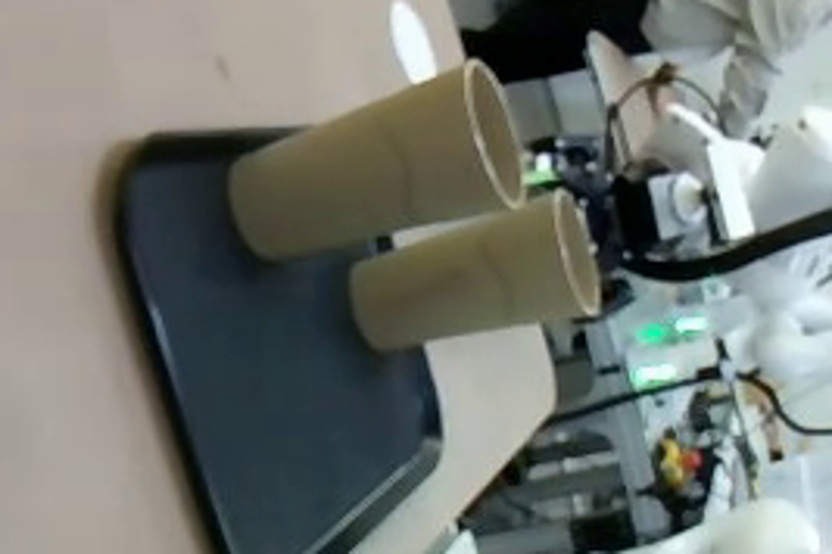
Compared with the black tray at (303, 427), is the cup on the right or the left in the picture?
right

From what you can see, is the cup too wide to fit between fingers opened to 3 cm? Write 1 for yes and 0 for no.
1

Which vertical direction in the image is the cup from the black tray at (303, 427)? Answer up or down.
up

